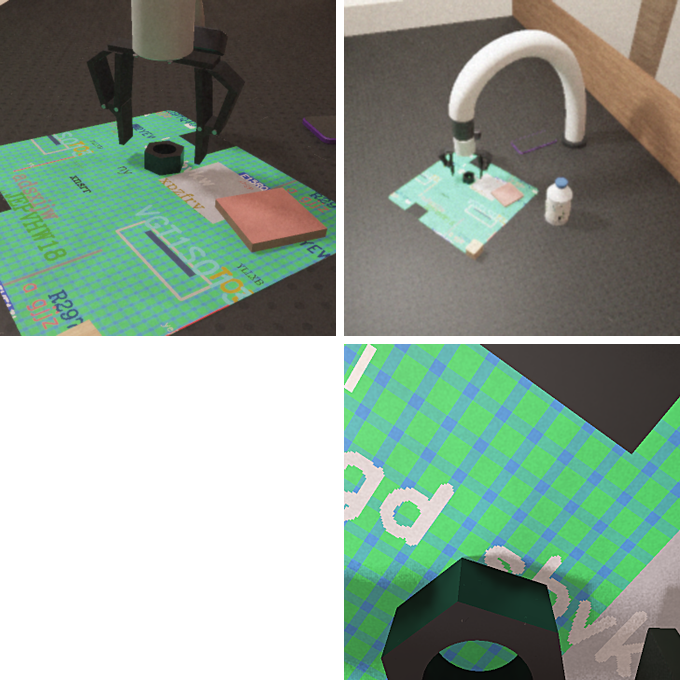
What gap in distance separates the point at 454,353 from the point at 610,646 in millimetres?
83

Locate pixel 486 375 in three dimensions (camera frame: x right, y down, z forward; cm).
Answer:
(-0.5, -2.9, 10.2)

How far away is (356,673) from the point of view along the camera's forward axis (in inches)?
5.03

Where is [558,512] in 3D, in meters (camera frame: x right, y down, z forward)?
(0.011, 0.000, 0.114)

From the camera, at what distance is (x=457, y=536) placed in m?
0.115

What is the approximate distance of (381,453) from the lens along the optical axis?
0.349ft

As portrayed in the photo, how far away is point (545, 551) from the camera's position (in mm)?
117

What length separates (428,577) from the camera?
118 mm

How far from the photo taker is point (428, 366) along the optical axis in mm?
100

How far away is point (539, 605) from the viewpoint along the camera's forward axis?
10.9 centimetres

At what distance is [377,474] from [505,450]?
0.098ft

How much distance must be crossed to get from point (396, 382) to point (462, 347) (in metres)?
0.016

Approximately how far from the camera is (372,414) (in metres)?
0.103

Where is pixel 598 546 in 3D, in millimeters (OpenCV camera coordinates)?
(21, 8, 118)

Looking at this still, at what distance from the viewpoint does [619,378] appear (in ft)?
0.340
